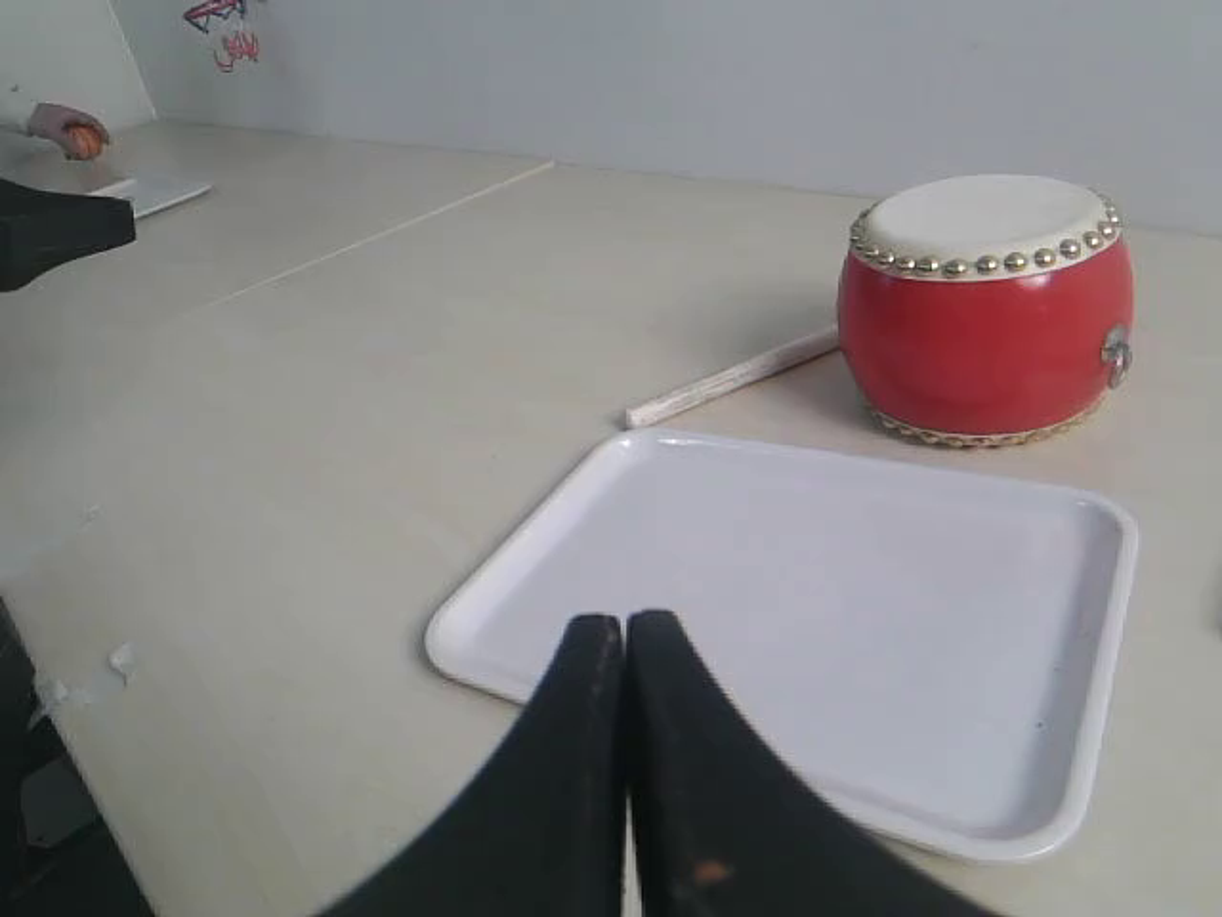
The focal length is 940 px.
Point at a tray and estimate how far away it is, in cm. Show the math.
Pixel: (909, 625)
Endpoints: (483, 566), (1110, 692)
Size in the image = sqrt((1110 - 483)^2 + (692 - 566)^2) = 640 px
Real size: about 26.5 cm
Distance from the camera = focal length * real size / size in the image = 940 * 26.5 / 640 = 38.9 cm
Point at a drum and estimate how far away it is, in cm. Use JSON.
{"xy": [986, 304], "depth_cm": 42.9}
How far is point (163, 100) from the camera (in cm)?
176.5
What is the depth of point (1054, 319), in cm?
42.9
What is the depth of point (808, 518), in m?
0.451
